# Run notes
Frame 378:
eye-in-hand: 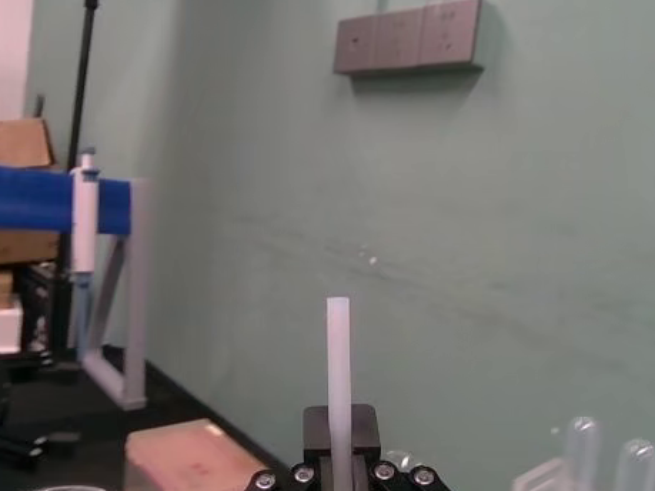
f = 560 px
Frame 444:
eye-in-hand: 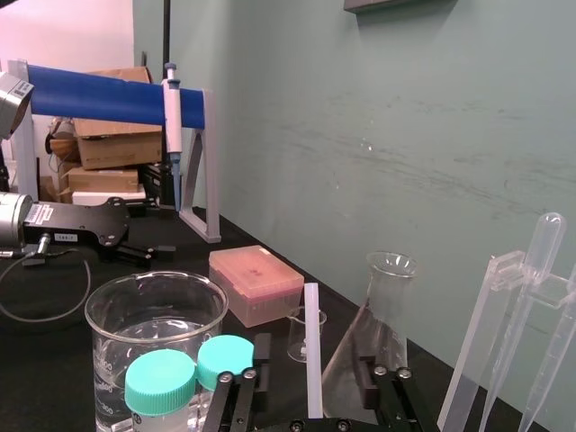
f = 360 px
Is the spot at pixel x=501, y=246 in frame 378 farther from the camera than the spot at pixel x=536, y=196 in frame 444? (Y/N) Y
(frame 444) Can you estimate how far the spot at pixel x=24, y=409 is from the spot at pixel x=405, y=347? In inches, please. 12.7
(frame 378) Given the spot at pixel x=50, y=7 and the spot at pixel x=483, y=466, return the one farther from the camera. spot at pixel x=50, y=7
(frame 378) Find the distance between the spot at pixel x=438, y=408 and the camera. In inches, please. 31.2
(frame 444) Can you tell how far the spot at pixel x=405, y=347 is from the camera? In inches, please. 11.8
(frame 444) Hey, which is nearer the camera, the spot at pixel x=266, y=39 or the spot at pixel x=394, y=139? spot at pixel x=394, y=139
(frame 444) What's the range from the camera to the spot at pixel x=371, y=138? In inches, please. 31.6
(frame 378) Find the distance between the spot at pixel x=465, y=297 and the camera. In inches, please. 30.1
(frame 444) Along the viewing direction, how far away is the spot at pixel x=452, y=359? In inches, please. 27.1
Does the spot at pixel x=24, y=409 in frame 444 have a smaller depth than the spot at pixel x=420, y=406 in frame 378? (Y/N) Y
